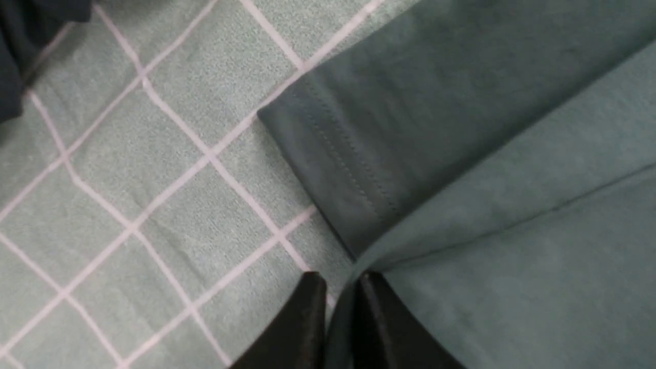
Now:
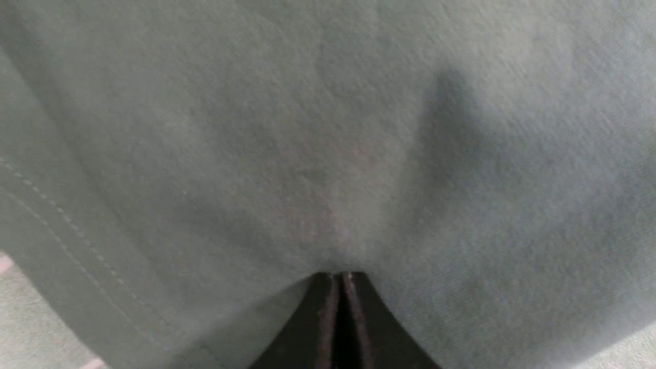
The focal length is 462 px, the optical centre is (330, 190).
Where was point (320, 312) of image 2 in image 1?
on the gripper
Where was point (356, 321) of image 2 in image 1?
on the gripper
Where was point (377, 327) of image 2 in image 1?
on the gripper
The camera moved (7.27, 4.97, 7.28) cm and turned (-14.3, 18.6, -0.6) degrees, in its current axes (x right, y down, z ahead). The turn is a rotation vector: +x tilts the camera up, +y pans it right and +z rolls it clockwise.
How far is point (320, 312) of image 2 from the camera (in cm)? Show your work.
Match in image 1: it moves with the camera, so can't triangulate
Depth by eye ≈ 9.2 cm
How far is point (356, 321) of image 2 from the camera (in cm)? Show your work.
Match in image 1: it moves with the camera, so can't triangulate
Depth by eye ≈ 9.0 cm
